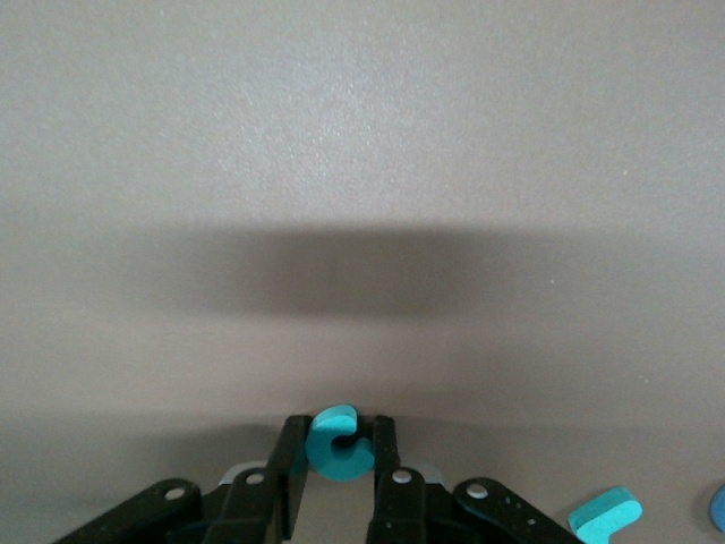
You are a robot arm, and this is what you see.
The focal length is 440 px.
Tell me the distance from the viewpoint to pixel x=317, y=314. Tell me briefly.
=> Looks like 5.9 in.
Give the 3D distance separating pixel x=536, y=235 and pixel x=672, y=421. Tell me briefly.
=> 3.4 in or so.
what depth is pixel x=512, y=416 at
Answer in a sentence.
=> It's about 6.2 in away.
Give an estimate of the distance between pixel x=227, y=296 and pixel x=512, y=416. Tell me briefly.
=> About 4.3 in, straight-line.
